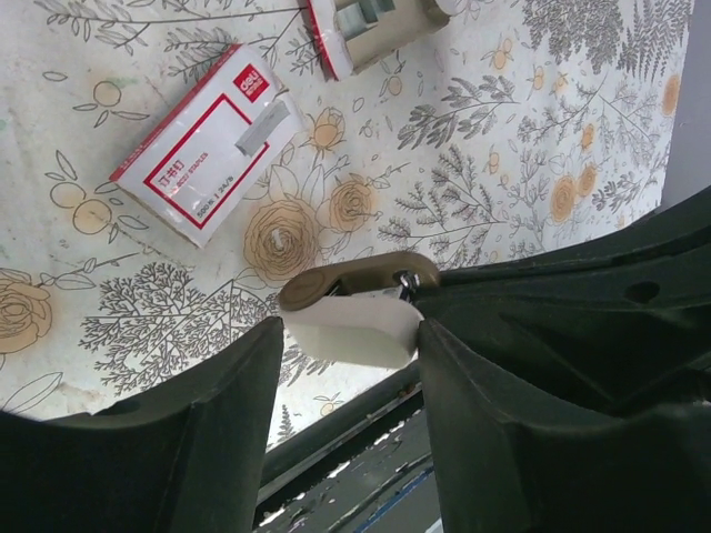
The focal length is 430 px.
Q1. I'd like the distance from the camera to the spot at pixel (540,233). In cm, please.
A1. 34.6

Q2. I'd like the distance from the camera to the spot at pixel (632,74). In cm, please.
A2. 37.9

Q3. I'd like the distance from the camera to the spot at pixel (570,494). In cm, please.
A3. 5.1

